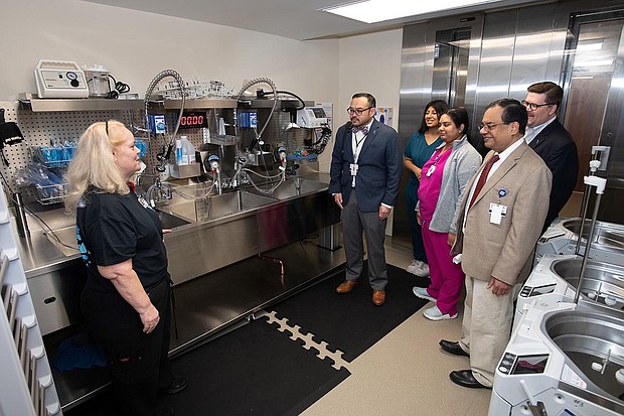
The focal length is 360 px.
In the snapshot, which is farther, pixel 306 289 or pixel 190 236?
pixel 306 289

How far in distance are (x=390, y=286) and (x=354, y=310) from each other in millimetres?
529

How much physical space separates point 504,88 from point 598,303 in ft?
7.63

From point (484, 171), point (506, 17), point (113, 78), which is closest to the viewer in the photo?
point (484, 171)

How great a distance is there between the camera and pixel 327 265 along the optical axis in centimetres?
350

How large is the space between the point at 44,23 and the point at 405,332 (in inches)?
120

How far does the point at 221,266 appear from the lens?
2430mm

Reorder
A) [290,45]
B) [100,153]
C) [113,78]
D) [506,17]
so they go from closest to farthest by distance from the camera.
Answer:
[100,153] → [113,78] → [506,17] → [290,45]

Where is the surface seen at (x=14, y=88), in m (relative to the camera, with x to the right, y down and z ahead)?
(-1.71, -0.69, 2.05)

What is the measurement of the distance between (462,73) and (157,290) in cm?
318

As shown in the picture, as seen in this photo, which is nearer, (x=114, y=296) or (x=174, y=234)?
(x=114, y=296)

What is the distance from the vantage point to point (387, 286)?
3205 mm

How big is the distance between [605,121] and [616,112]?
3.2 inches

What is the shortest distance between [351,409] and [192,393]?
0.90m

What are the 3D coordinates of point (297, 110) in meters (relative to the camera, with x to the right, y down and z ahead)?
(-0.13, -0.87, 3.17)

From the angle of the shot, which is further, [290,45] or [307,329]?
[290,45]

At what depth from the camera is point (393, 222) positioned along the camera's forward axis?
3.98m

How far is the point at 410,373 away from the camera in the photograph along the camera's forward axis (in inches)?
86.1

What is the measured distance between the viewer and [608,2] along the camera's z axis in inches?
98.1

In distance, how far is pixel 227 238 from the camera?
2.42 m

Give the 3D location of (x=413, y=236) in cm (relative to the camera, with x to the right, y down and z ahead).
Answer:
(100, 28, 354)

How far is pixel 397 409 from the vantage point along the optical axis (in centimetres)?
192

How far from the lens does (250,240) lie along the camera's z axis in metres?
2.57
